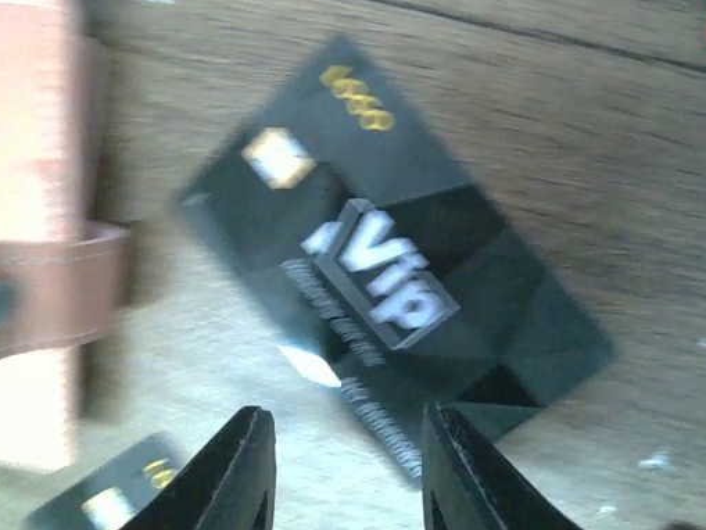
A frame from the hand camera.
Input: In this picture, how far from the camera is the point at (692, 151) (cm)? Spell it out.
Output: Ten centimetres
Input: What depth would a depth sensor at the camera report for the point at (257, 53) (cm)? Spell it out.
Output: Eleven centimetres
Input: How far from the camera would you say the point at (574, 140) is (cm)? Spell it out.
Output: Ten centimetres
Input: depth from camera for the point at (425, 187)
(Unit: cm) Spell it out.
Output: Eleven centimetres
